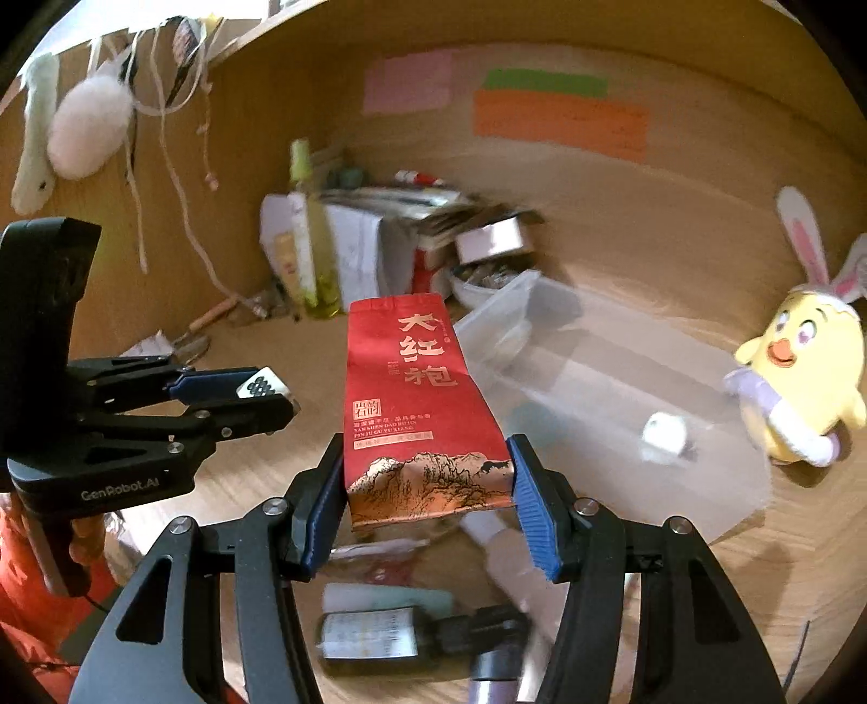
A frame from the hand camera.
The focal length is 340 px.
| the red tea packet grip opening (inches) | 2.0 |
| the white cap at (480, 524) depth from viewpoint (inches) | 7.0 |
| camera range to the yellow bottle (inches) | 14.4 |
